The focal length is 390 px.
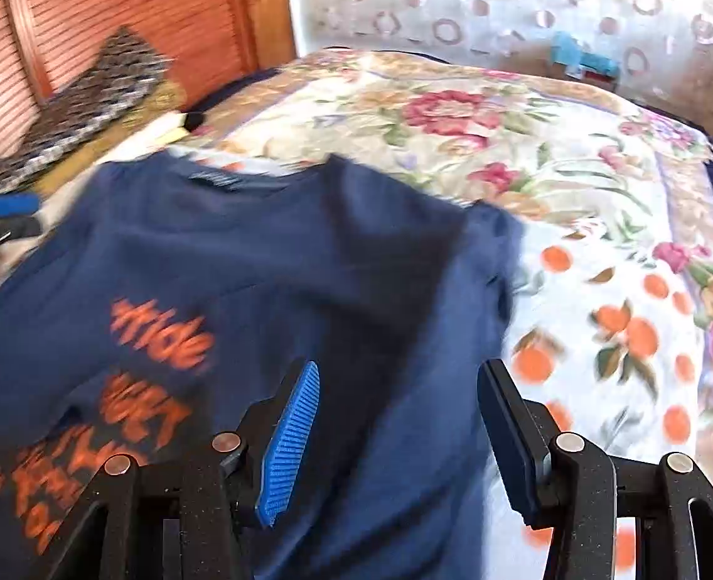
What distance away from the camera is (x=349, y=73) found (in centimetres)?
99.5

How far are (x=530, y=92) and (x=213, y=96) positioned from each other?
2.927 ft

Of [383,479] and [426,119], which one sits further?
[426,119]

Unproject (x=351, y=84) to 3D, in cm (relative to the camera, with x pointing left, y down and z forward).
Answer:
(2.6, -55.8, 96.0)

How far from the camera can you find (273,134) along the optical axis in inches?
31.92

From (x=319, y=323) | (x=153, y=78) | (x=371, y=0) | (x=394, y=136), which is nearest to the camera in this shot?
(x=319, y=323)

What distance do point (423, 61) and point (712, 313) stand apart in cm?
105.6

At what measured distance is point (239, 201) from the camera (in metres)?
0.252

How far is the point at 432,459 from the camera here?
12.8 centimetres

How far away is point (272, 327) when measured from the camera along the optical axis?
18.0 cm

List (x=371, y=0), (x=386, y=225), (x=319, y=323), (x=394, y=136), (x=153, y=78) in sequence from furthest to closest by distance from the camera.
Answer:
1. (x=371, y=0)
2. (x=394, y=136)
3. (x=153, y=78)
4. (x=386, y=225)
5. (x=319, y=323)

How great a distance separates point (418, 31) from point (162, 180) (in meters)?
1.770

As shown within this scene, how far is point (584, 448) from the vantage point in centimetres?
6.7

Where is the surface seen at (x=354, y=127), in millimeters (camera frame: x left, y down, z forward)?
(10, -358, 810)

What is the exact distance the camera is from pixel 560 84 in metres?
0.916

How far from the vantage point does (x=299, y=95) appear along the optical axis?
91.2 centimetres

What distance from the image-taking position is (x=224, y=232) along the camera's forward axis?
23.1 cm

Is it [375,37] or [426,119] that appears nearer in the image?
[426,119]

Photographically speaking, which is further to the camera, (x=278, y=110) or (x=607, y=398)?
(x=278, y=110)

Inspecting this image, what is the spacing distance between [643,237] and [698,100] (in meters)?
1.375

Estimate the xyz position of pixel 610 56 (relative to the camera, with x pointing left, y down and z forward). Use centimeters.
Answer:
(-107.0, -100.6, 118.7)

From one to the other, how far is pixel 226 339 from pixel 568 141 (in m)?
0.813

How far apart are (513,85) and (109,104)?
1024 mm
